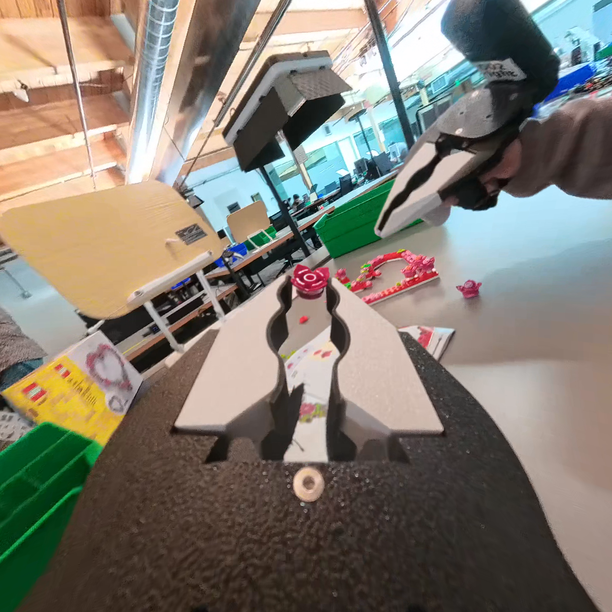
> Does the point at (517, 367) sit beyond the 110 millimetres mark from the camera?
yep
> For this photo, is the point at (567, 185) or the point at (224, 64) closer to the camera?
the point at (567, 185)
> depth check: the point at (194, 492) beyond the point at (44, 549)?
nope
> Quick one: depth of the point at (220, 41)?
2409 millimetres
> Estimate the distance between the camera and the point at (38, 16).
2362 millimetres
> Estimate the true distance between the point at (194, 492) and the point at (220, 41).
3534 millimetres
